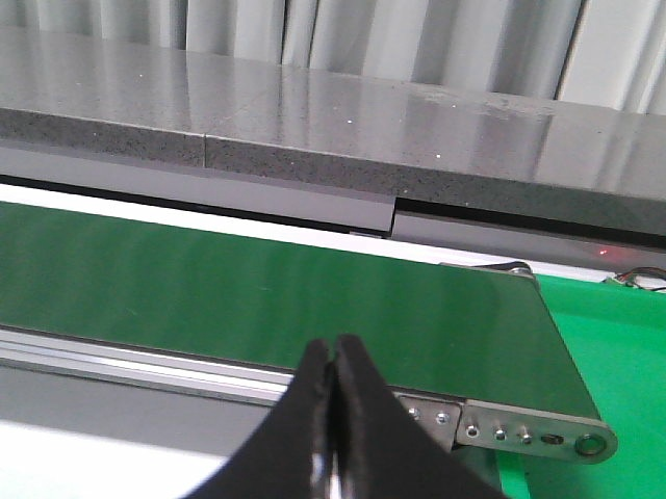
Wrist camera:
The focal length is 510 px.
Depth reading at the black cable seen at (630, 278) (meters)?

0.563 m

